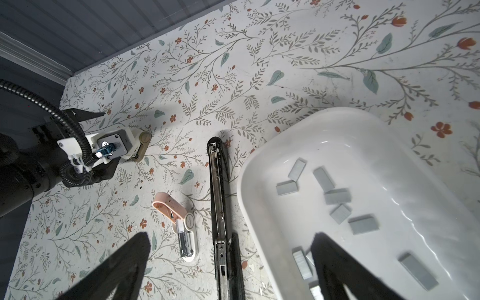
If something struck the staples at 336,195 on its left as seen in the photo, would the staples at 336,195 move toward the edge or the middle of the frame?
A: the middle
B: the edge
B
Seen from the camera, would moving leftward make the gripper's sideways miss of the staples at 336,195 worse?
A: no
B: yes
B
